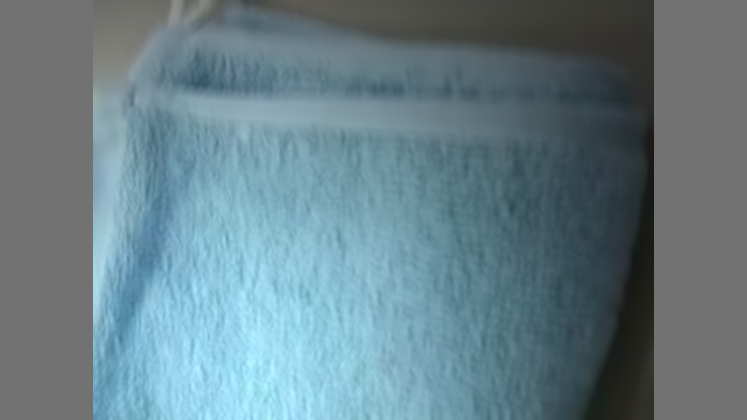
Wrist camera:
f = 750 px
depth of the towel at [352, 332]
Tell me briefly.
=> 14.2 cm.
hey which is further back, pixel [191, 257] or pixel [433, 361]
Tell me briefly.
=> Looks like pixel [191, 257].
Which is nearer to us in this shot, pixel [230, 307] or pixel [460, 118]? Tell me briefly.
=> Looks like pixel [460, 118].
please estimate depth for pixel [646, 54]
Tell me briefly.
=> I'd estimate 13.5 cm.
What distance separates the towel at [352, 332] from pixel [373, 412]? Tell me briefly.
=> About 1.6 cm.
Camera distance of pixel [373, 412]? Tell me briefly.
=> Estimated at 13.6 cm.
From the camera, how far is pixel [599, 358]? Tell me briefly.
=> Roughly 11.9 cm.
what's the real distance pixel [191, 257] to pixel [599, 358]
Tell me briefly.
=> Roughly 10.1 cm.
